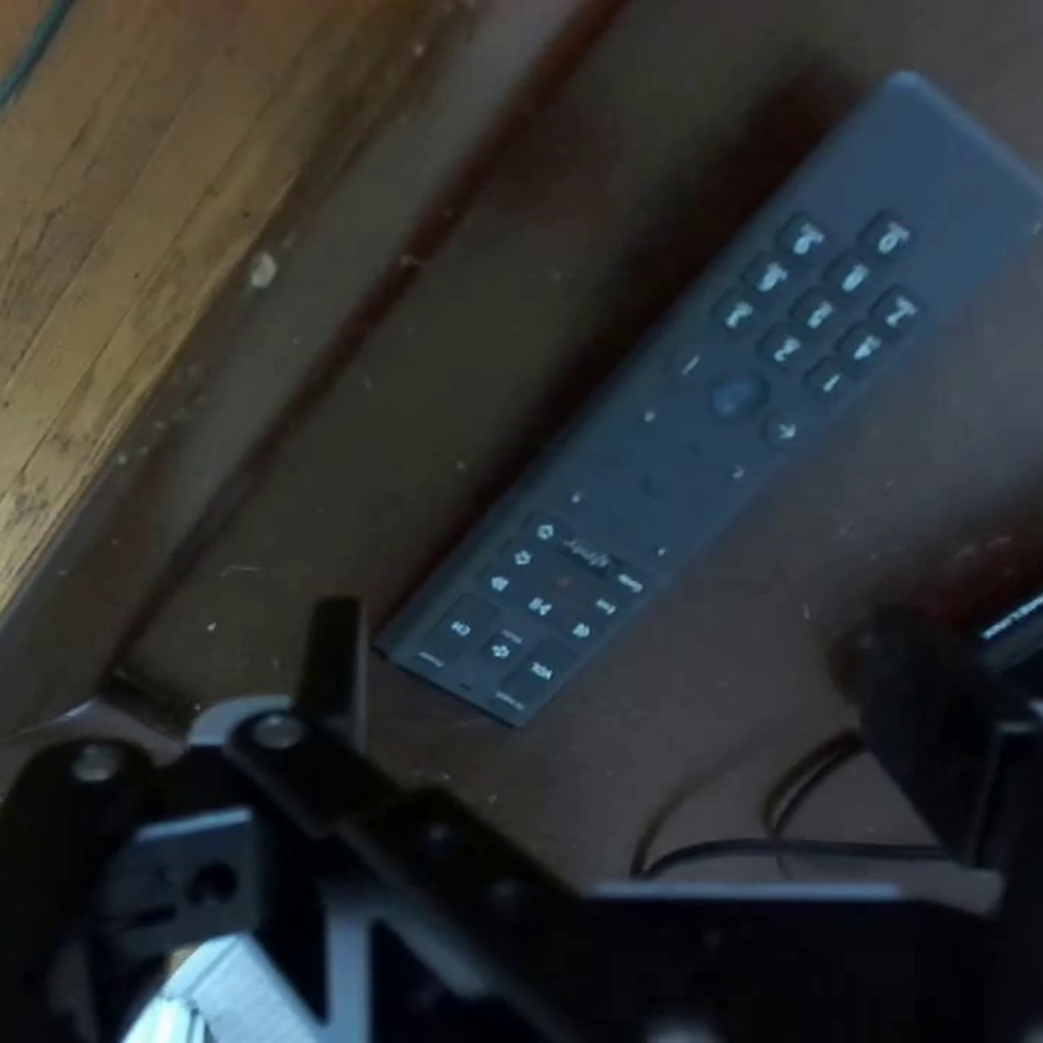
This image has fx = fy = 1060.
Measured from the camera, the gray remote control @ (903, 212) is 21.3 centimeters away.
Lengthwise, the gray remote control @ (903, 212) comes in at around 17.1 centimeters.
